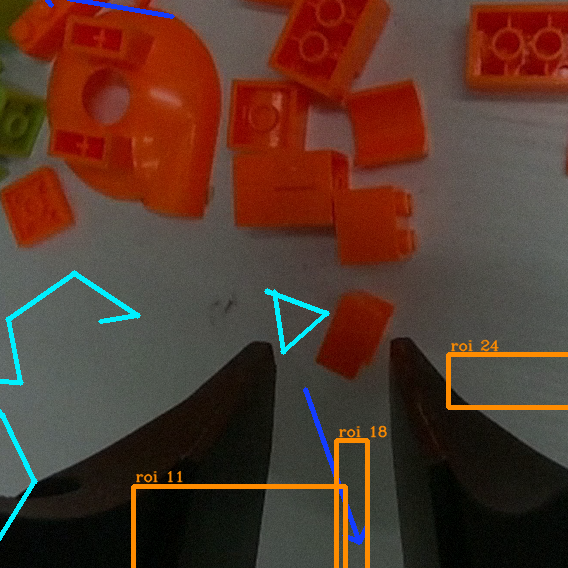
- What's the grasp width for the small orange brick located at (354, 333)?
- 12 mm
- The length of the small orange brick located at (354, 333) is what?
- 19 mm
